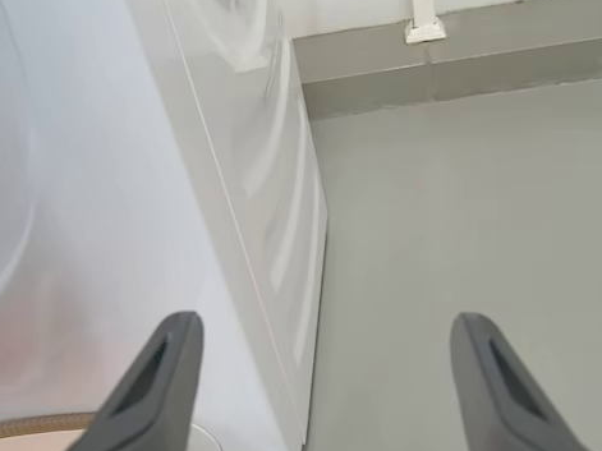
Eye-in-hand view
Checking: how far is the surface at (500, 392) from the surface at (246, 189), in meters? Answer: ~0.426 meters.
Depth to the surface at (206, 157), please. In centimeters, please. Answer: ~41.7 centimeters.
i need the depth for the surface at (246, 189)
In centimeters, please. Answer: ~50.5 centimeters.
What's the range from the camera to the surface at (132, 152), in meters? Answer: ~0.373 meters.
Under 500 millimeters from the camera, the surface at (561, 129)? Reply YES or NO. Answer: NO.
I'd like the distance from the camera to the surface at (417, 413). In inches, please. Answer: ~25.0 inches.
